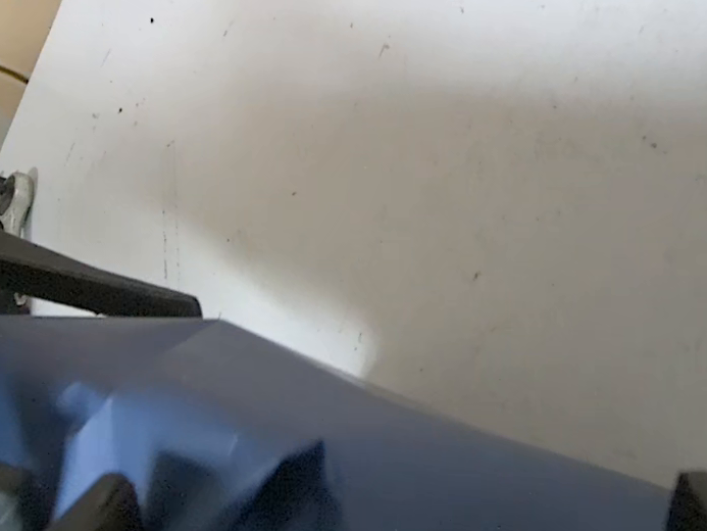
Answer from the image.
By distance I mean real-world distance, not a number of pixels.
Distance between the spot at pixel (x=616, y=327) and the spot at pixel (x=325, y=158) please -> 143 mm
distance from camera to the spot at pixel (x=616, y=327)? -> 193 mm
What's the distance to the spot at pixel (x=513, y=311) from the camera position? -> 216 mm
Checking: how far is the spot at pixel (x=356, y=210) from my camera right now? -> 272 mm
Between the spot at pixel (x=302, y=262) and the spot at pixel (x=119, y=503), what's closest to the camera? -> the spot at pixel (x=119, y=503)
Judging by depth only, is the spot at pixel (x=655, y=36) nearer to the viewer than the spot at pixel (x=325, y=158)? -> yes
